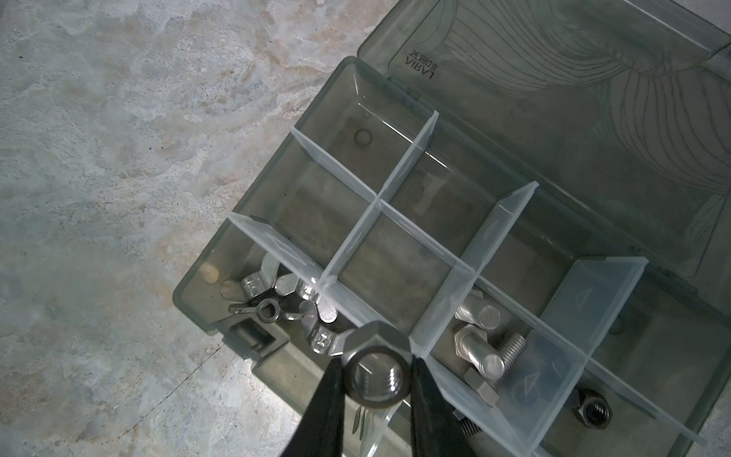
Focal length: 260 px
The Euclidean distance from the case lid @ (573, 98) to the black nut @ (594, 412) measures 22.8 cm.
In this image, the depth of the silver hex nut @ (376, 336) is roughly 8.8 cm.
The additional distance from the camera to the case lid @ (573, 98), beyond the black nut @ (594, 412), is 3.4 cm.
The camera depth at the surface at (217, 75) is 23.5 cm.
The surface at (259, 389) lies at roughly 20.5 cm from the camera.
The distance of the silver hex nut @ (376, 336) from the surface at (217, 75) is about 26.3 cm.
